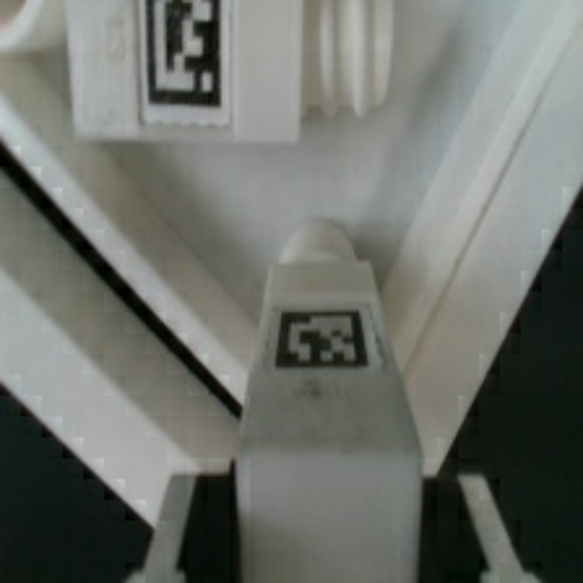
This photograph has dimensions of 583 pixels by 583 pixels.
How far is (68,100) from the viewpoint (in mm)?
142

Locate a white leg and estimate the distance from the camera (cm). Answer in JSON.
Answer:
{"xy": [324, 352], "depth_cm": 8.4}

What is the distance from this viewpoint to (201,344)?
0.438 ft

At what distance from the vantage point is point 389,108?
0.482ft

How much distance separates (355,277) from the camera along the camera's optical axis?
106 mm

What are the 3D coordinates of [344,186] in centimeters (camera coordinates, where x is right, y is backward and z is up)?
(1.8, -15.2, 2.1)

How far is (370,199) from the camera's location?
153 millimetres

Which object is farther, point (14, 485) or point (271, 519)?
point (14, 485)

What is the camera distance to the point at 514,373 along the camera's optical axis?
0.544 ft

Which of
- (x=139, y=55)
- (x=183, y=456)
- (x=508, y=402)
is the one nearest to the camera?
(x=139, y=55)

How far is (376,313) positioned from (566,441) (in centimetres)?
12.7

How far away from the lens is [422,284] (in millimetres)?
132

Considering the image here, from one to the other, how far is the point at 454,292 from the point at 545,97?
0.041 m

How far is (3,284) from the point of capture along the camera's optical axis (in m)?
0.128

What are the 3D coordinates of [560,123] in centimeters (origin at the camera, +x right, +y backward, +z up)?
(7.8, -12.2, 2.7)

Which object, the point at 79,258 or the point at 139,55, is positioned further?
the point at 79,258

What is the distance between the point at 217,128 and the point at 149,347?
0.198 feet

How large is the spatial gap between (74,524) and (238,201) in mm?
106
